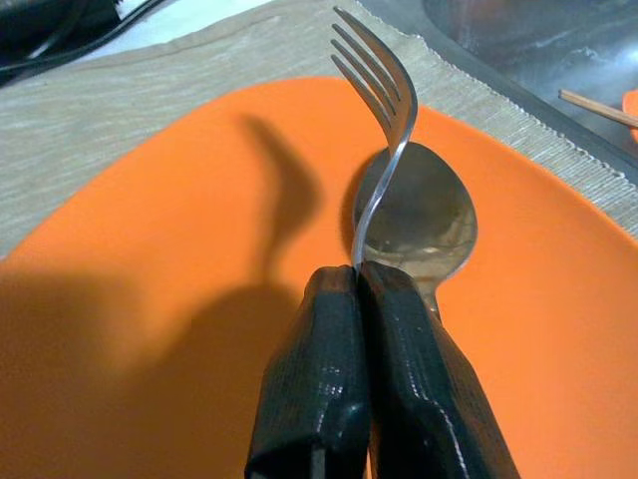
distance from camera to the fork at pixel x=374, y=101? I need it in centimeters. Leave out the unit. 14
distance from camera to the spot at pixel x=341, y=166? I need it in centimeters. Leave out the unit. 17
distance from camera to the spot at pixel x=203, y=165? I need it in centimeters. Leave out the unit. 17
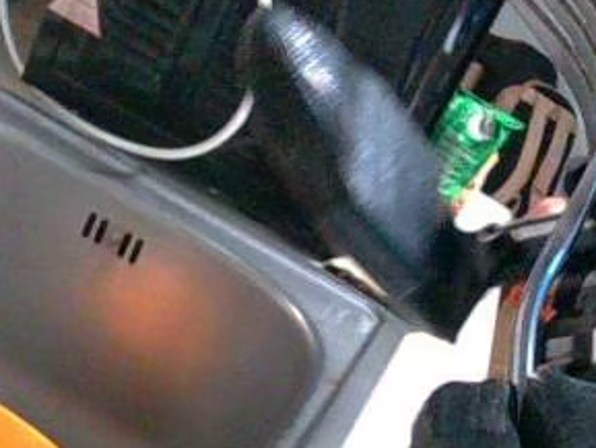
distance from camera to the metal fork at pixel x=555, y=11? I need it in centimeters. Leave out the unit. 15
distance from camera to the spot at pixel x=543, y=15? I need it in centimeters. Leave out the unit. 16
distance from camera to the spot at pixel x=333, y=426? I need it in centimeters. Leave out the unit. 42
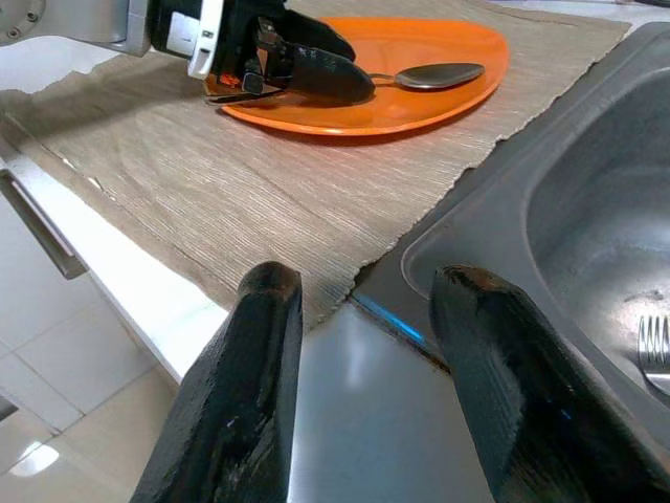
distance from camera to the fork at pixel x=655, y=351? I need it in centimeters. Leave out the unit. 34
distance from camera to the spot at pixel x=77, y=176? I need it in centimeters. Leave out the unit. 24
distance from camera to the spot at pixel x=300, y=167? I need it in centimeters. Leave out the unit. 23
